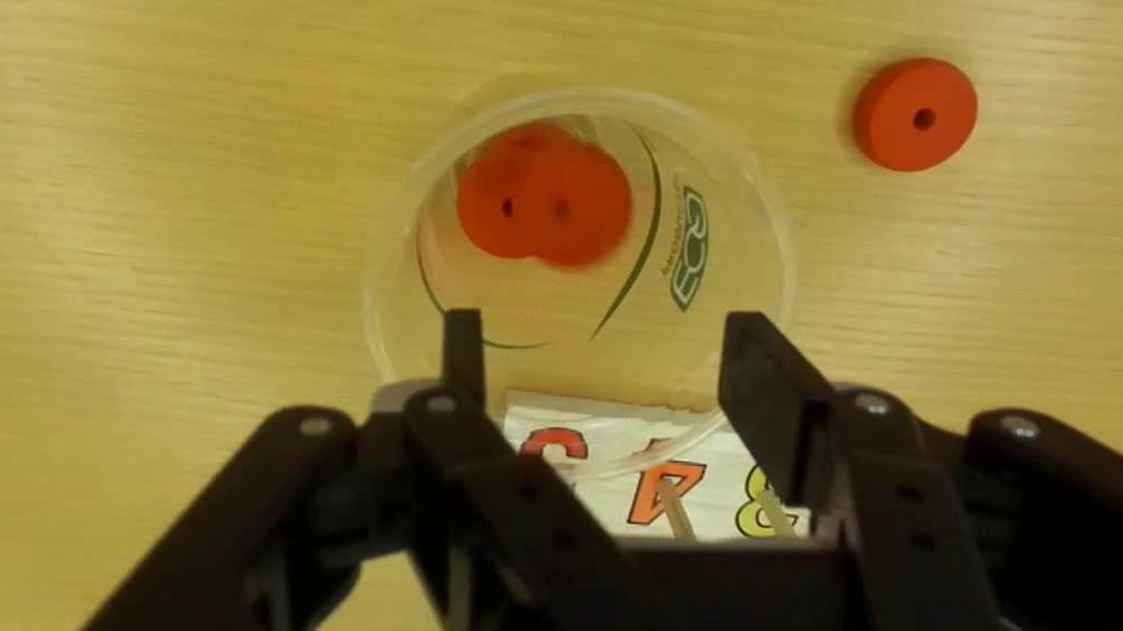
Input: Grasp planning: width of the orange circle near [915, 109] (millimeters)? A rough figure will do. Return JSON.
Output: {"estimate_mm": 38}
